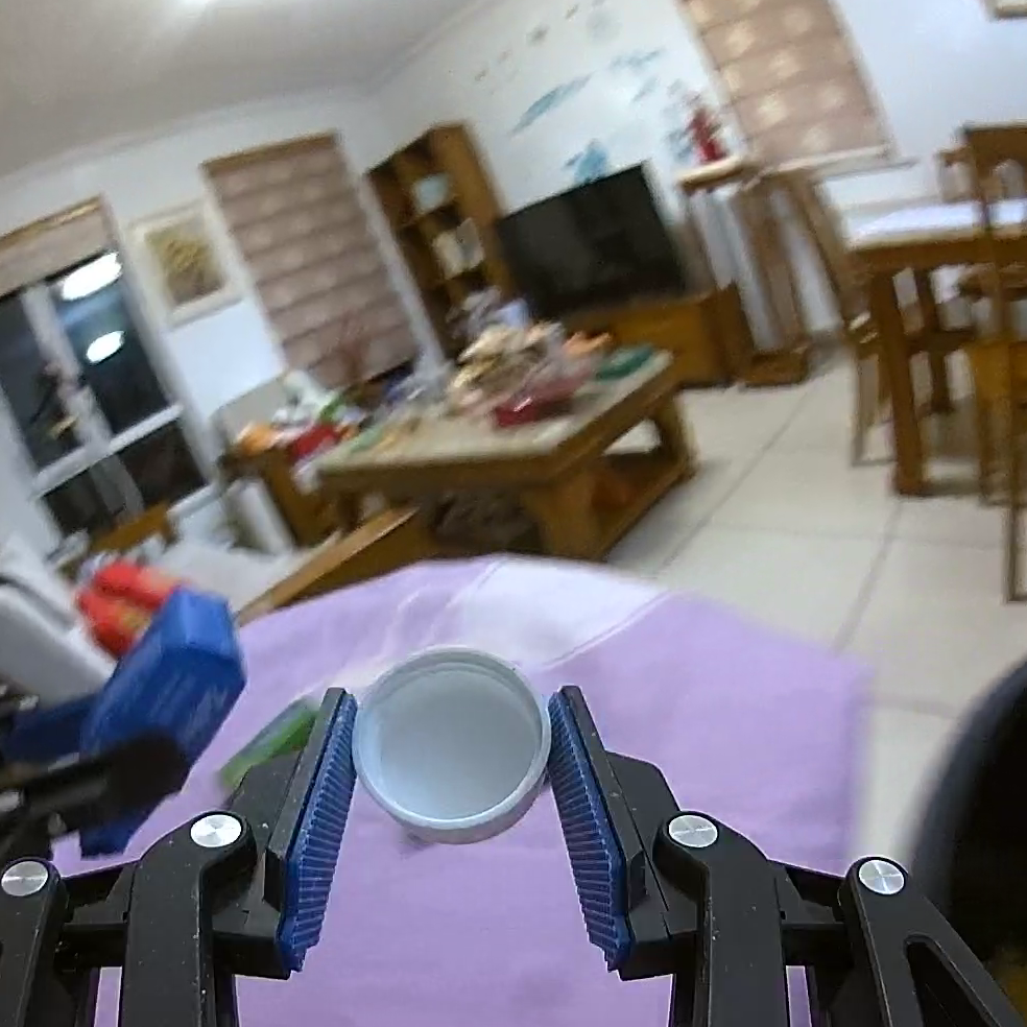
Looking at the picture, what's the actual width of the white cap?
(A) 3.7 centimeters (B) 2.1 centimeters (C) 6.6 centimeters
(A) 3.7 centimeters
How far into the scene is the white cap, counting from the camera?
(A) 12.0 centimeters (B) 16.9 centimeters (C) 23.7 centimeters (D) 33.3 centimeters
(A) 12.0 centimeters
